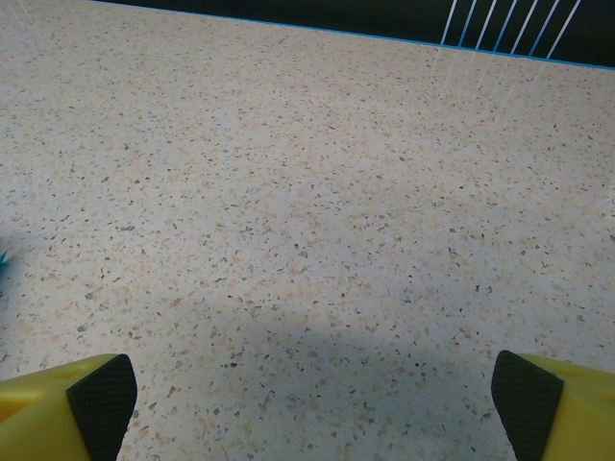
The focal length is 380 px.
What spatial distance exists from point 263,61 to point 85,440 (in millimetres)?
328

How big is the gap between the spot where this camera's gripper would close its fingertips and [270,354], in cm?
8.5

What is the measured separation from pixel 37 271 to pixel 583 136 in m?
0.382

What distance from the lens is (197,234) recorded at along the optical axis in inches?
8.40

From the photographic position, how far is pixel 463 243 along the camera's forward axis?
0.219 meters

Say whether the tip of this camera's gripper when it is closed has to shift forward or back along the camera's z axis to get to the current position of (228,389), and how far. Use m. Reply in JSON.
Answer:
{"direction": "forward", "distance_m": 0.070}

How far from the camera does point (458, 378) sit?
0.558 ft

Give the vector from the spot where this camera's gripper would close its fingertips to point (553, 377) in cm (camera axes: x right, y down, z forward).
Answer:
(4.7, -0.6, -2.0)

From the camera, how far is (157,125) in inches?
10.76

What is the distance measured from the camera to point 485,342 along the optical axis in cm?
18.2

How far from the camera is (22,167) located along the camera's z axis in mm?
240

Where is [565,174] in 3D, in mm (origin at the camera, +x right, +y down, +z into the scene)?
(181, -42, 262)

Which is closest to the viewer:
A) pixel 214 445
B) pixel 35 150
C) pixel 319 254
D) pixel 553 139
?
pixel 214 445

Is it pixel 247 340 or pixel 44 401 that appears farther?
pixel 247 340

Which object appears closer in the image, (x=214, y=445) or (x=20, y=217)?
(x=214, y=445)

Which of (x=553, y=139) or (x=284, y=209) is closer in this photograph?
(x=284, y=209)

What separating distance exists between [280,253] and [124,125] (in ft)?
0.528

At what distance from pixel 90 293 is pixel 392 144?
213 millimetres

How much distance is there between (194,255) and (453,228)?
5.96 inches

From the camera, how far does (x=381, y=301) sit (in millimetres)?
193

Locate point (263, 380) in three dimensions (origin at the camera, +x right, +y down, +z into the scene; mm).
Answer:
(-20, 65, 166)

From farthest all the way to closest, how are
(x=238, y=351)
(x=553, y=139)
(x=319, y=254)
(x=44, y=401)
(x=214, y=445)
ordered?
(x=553, y=139)
(x=319, y=254)
(x=238, y=351)
(x=214, y=445)
(x=44, y=401)

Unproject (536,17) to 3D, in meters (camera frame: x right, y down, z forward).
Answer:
(0.219, -0.209, 0.358)

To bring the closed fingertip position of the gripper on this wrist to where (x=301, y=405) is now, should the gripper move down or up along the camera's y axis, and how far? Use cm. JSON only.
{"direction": "down", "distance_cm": 3.9}

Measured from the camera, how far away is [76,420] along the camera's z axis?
0.071 meters

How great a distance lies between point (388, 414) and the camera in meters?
0.159

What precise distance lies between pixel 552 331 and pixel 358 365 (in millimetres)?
101
